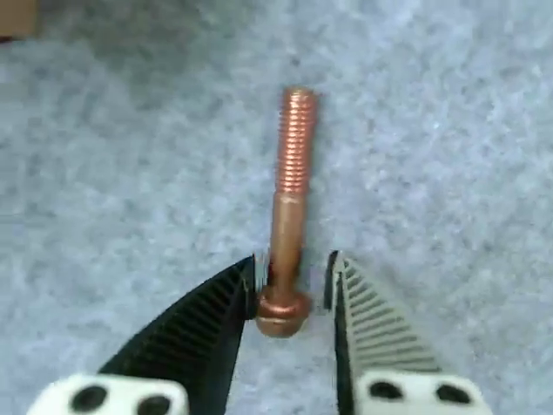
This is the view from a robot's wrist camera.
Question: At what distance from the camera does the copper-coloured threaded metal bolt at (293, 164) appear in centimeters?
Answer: 10.5

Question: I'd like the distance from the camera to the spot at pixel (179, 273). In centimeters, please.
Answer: 12.3

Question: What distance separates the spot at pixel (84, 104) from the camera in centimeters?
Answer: 9.8

